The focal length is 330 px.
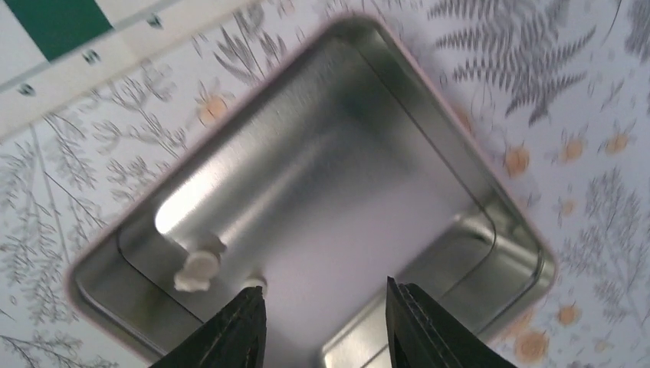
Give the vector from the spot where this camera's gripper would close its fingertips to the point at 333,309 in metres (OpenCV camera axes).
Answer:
(0.003, 0.049, 0.127)

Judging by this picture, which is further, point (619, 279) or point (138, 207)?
point (619, 279)

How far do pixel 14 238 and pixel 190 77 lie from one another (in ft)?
0.441

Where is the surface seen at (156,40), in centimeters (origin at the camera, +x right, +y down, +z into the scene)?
(-9.0, -7.7, 17.2)

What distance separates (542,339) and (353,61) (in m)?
0.257

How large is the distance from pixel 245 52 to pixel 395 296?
0.153 metres

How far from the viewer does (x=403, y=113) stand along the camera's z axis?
0.201 metres

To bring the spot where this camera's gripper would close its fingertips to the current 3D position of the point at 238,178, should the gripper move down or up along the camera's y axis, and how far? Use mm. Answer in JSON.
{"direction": "up", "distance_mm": 39}

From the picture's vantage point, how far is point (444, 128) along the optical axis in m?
0.205

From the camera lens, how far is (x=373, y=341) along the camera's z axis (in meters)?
0.232

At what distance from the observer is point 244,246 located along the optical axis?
0.203 m

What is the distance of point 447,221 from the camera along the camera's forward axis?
22.1cm

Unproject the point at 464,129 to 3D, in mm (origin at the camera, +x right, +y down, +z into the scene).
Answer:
(88, -37, 209)

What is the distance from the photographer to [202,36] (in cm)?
17.6

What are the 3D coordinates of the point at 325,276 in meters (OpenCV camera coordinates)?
(-0.001, 0.059, 0.216)

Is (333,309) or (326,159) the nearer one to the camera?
(326,159)

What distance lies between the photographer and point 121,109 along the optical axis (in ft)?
0.582

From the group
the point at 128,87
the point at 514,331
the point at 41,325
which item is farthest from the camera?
the point at 514,331

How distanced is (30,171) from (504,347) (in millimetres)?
338

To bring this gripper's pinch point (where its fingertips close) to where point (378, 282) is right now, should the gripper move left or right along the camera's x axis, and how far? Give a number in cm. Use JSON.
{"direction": "right", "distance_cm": 3.3}

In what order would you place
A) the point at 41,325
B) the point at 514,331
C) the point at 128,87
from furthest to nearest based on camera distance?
the point at 514,331 → the point at 41,325 → the point at 128,87

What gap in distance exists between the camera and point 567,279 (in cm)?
24.9

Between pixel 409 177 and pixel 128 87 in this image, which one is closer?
pixel 128 87

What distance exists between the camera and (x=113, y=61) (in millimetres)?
171

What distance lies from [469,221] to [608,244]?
0.121m

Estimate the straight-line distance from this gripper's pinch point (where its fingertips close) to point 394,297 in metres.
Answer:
0.019

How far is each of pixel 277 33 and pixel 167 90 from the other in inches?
2.69
